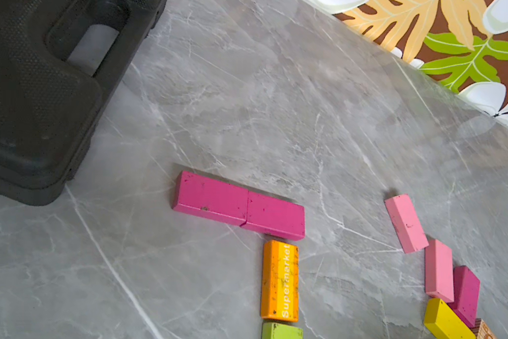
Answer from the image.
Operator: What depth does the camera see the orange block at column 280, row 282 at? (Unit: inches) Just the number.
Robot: 10.7
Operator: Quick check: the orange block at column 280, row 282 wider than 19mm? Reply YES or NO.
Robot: YES
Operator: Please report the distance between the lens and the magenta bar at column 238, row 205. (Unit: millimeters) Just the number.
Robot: 278
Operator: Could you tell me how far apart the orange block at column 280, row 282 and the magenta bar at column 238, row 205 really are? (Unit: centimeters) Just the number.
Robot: 6.8
